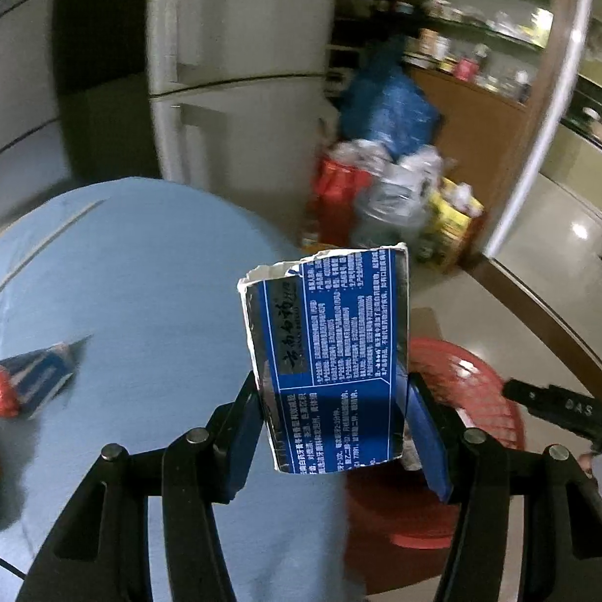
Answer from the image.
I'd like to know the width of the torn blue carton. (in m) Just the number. 0.055
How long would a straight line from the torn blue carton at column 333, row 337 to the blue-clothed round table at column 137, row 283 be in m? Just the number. 0.296
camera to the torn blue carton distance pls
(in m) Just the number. 0.101
